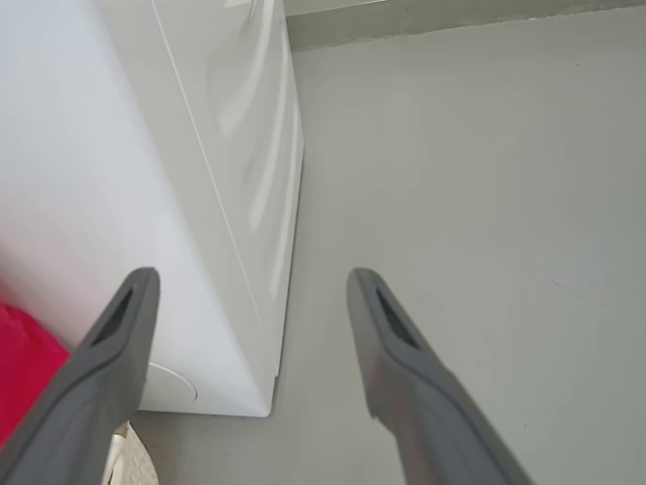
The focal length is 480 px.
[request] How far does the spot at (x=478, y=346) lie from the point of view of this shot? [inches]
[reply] About 19.7 inches
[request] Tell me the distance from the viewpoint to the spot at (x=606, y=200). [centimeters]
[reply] About 62.2 centimeters
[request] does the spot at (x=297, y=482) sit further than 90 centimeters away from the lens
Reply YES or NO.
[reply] NO
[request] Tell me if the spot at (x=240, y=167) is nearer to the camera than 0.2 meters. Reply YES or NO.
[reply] NO
